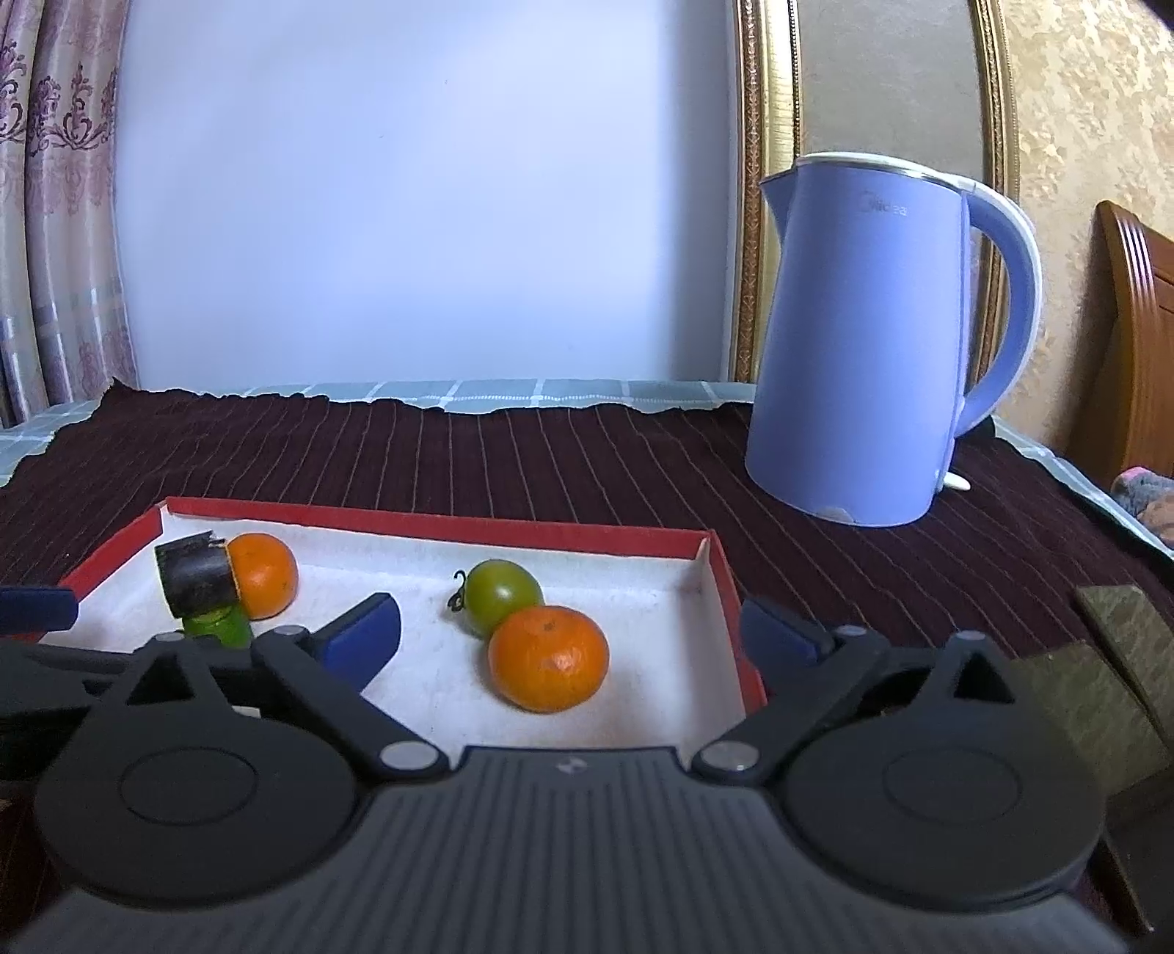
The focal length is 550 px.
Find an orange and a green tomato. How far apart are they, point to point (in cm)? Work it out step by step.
Orange: pixel (549, 657), depth ~ 18.3 cm
Green tomato: pixel (505, 596), depth ~ 21.5 cm
Gap across the image ~ 2.3 cm
Depth gap = 21.5 - 18.3 = 3.2 cm
Straight-line distance = sqrt(gap across the image**2 + depth gap**2) = sqrt(2.3**2 + 3.2**2) = 3.9 cm
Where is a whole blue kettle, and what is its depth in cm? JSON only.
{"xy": [858, 344], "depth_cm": 29.1}
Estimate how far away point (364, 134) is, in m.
0.692
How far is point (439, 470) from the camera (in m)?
0.385
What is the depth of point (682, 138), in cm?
64.9
